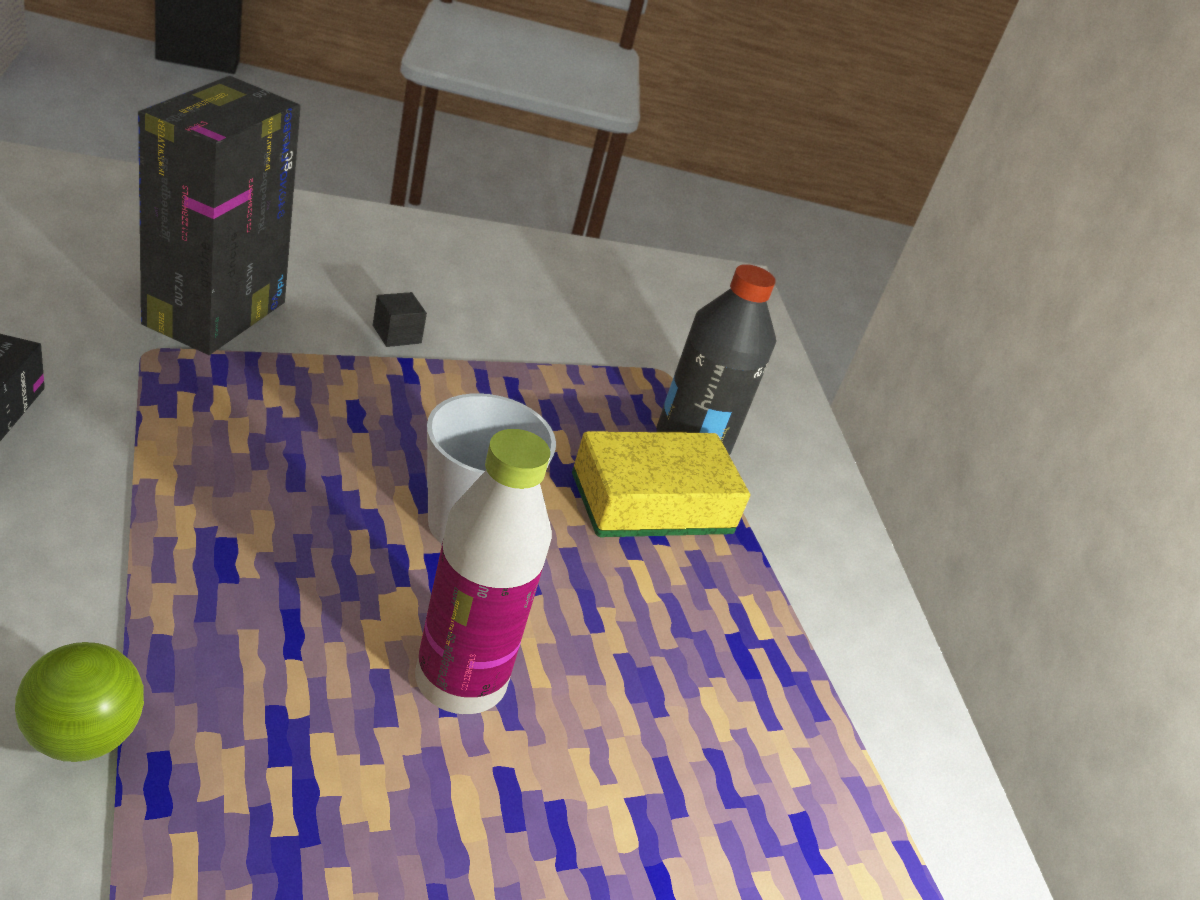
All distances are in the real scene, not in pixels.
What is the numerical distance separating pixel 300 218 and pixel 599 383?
0.326 m

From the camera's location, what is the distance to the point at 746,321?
0.791 metres

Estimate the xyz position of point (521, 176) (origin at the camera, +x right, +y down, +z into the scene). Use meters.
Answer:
(-0.197, -0.688, 2.776)

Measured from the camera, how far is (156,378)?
77.9 cm

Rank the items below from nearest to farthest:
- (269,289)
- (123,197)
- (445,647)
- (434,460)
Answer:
(445,647), (434,460), (269,289), (123,197)

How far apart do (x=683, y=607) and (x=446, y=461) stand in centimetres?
18.8

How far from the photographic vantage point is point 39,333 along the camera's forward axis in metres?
0.789

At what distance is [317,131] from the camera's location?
269.4 centimetres

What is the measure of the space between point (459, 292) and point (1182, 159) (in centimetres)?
57.4

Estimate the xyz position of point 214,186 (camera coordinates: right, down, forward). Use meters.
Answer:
(-0.255, -0.174, 0.729)

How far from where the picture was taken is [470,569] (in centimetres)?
55.3

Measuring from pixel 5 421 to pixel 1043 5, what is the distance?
2.957ft

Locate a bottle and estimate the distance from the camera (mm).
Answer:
(723,360), 799 mm

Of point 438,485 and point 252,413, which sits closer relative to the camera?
point 438,485

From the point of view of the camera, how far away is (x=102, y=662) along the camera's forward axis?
1.725 ft

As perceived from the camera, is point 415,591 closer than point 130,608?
No

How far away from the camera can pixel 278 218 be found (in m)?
0.823

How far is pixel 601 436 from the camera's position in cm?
78.6
